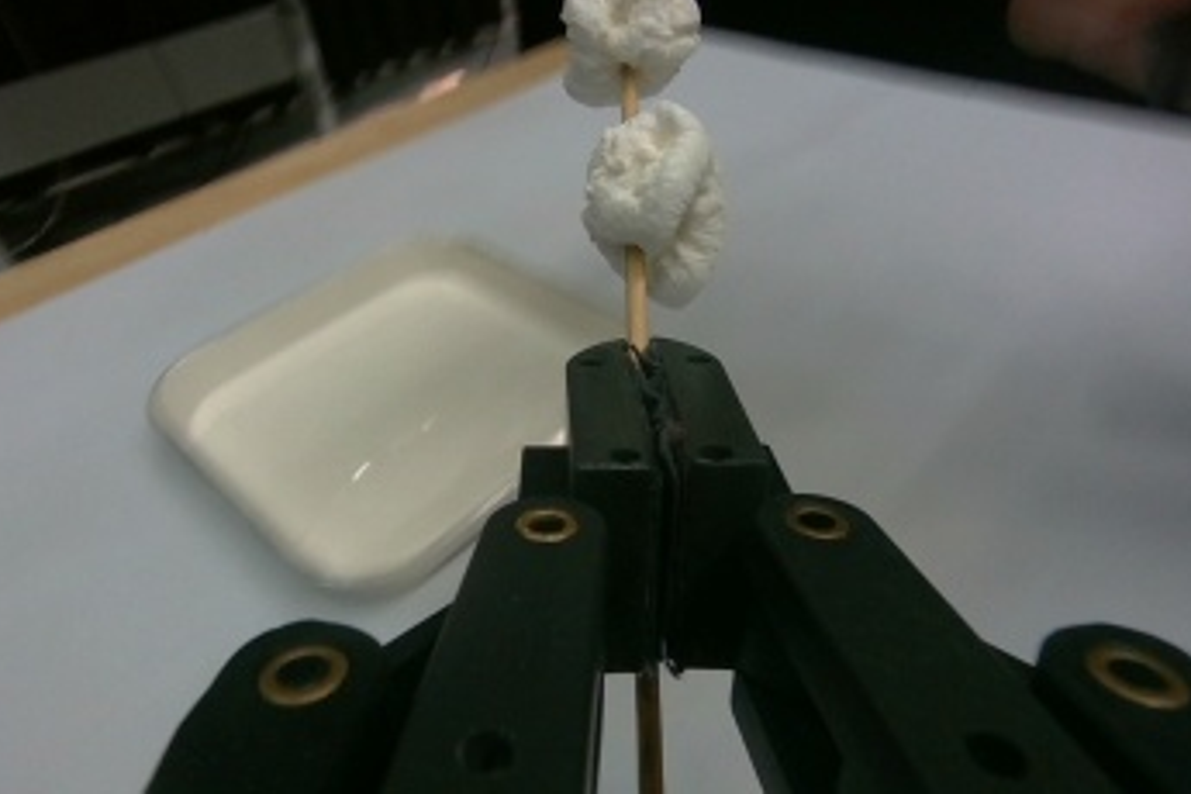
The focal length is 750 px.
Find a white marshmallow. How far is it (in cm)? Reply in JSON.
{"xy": [630, 12], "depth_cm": 10.8}
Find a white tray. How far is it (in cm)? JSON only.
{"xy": [353, 412], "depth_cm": 29.0}
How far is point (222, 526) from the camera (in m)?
0.254
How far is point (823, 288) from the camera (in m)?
0.332
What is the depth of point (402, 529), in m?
0.247
